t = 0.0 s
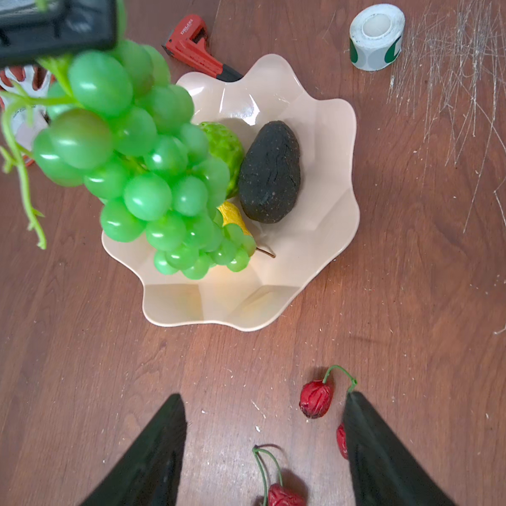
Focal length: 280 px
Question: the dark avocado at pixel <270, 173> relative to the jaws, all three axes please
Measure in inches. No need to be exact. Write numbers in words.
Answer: Zero inches to the right, then one inch up, then seven inches forward

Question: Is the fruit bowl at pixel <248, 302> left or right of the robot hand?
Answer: Left

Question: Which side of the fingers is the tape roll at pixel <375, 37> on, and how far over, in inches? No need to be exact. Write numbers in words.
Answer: Five inches to the right

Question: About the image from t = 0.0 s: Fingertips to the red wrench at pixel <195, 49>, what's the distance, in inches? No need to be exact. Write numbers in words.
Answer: Seventeen inches

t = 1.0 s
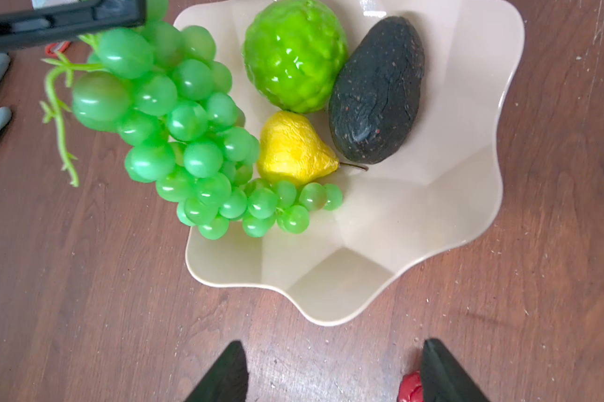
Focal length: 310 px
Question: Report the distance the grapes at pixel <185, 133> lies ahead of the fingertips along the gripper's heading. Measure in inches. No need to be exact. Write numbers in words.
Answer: Four inches

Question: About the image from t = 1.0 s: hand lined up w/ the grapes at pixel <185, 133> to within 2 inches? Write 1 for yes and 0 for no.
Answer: 0

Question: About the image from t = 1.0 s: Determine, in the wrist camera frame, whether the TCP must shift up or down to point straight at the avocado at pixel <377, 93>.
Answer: Up

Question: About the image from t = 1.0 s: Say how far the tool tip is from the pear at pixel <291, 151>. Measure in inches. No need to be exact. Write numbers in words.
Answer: Six inches

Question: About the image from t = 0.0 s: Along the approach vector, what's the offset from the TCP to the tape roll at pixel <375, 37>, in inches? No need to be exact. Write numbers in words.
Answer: Eleven inches

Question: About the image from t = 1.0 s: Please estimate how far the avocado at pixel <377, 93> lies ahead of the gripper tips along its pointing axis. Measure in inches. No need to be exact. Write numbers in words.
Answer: Five inches

